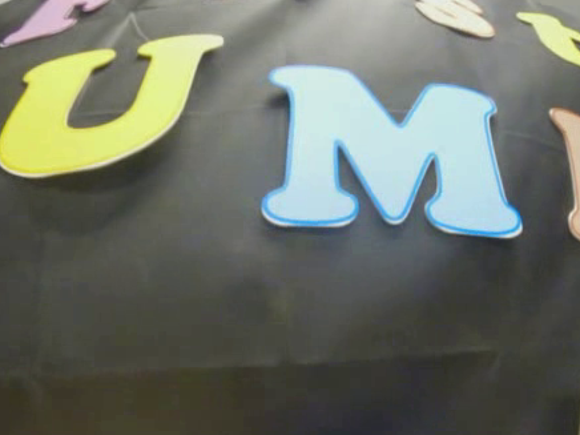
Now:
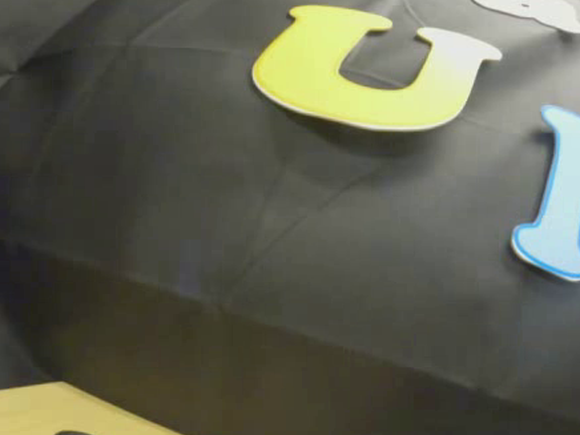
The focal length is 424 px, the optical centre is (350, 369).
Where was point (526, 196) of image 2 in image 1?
[272, 164]
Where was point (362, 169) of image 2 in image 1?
[111, 204]
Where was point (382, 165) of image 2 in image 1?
[128, 192]
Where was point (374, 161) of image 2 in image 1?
[120, 192]
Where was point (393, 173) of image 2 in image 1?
[140, 196]
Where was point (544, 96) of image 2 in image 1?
[278, 61]
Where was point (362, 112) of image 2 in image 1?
[94, 152]
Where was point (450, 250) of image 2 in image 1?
[207, 245]
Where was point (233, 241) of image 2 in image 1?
[27, 312]
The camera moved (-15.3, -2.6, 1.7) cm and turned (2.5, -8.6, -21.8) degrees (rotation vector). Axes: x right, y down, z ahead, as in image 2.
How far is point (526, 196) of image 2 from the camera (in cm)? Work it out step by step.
In image 1: (272, 164)
Lens distortion: too large to triangulate
Depth by eye ≈ 49.3 cm
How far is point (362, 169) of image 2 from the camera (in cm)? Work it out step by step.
In image 1: (111, 204)
Lens distortion: too large to triangulate
Depth by eye ≈ 48.2 cm
